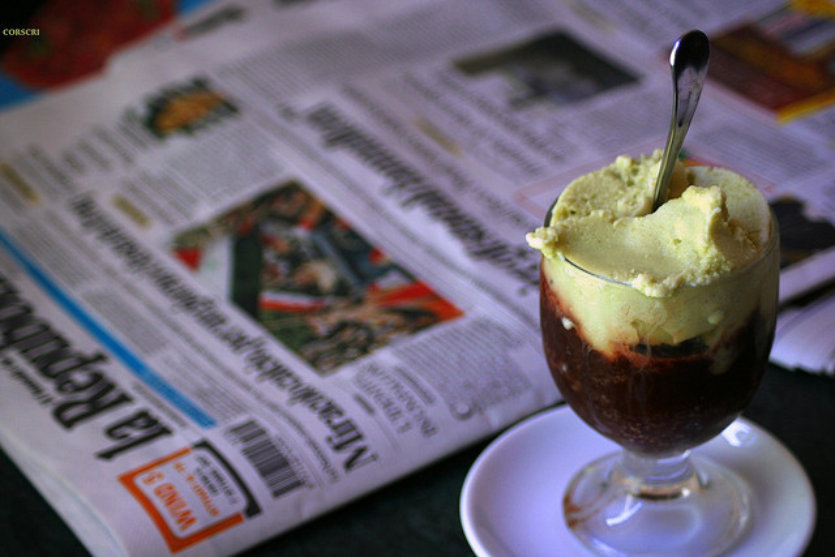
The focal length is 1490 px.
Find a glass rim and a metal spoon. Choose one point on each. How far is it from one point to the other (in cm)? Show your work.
Glass rim: at (719, 279), depth: about 45.4 cm
Metal spoon: at (683, 101), depth: about 46.7 cm
Gap in the image plane: about 5.7 cm
Depth gap = 46.7 - 45.4 = 1.3 cm
Straight-line distance = sqrt(gap in the image plane^2 + depth gap^2) = sqrt(5.7^2 + 1.3^2) = 5.8 cm
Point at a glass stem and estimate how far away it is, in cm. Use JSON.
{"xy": [656, 475], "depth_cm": 52.6}
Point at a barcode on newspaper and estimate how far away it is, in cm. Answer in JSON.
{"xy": [266, 458], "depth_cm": 56.1}
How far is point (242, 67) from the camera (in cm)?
81.7
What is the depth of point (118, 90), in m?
0.809
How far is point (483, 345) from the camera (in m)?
0.612
